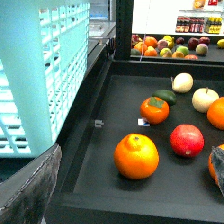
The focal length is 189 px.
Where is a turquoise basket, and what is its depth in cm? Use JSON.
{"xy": [20, 67], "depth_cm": 17.2}
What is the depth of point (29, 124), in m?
0.211
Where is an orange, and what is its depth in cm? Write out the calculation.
Location: (136, 155)
Edges: (136, 133), (136, 179)
Span in the image = 179 − 133 = 46 px
Real span ≈ 9.7 cm
Depth = focal length × real span ÷ span in the image = 189 × 9.7 ÷ 46 = 39.9 cm
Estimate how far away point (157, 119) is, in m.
0.596
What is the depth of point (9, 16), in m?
0.149
